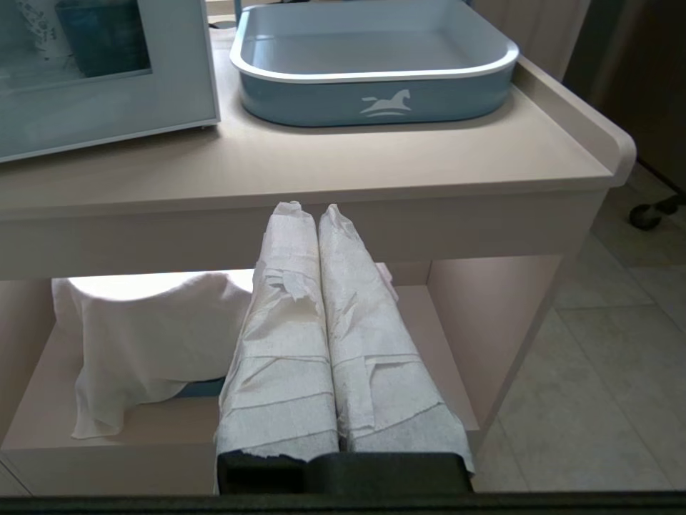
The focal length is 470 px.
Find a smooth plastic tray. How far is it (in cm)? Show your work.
Pixel: (376, 81)
Opposite edges: (236, 67), (517, 55)
Apparent span = sqrt((517 - 236)^2 + (67 - 55)^2) = 281 px
Real span ≈ 31.8 cm
Depth = focal length * real span / apparent span = 470 * 31.8 / 281 = 53.2 cm
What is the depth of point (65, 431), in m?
0.807
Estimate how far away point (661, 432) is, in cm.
120.9
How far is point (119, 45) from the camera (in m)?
0.462
